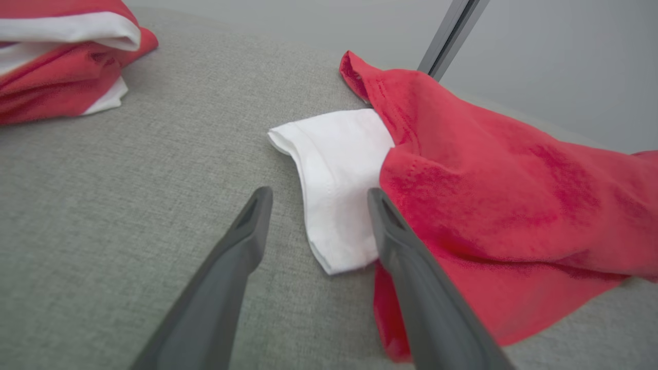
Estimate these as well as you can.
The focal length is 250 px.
If I'm looking through this camera, how far away is pixel 383,238? Around 3.3 in.
If I'm looking through this camera, how far away is pixel 274,224? Around 5.1 in.
If I'm looking through this camera, how far away is pixel 240,237? Around 3.1 in.
If I'm looking through this camera, how far away is pixel 219,41? Around 10.2 in.
If I'm looking through this camera, how far away is pixel 141,61? Around 8.0 in.
If I'm looking through this camera, how far away is pixel 138,232? Around 4.5 in.
